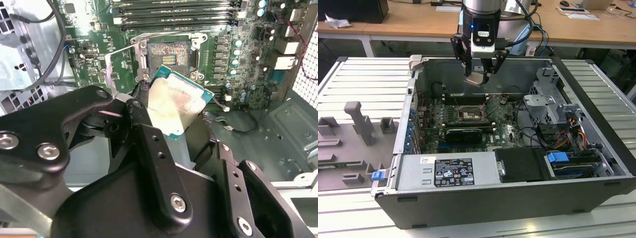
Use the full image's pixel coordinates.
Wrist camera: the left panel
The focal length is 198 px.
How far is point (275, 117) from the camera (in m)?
0.26
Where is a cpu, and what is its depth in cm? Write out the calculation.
Pixel: (175, 103)
Opposite edges: (149, 90), (196, 117)
Span in pixels = sqrt((196 - 149)^2 + (117 - 90)^2) = 54 px
Physical span: about 4.2 cm
Depth = focal length * physical span / span in pixels = 198 * 4.2 / 54 = 15.4 cm
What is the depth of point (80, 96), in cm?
9.3
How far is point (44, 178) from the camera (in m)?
0.06
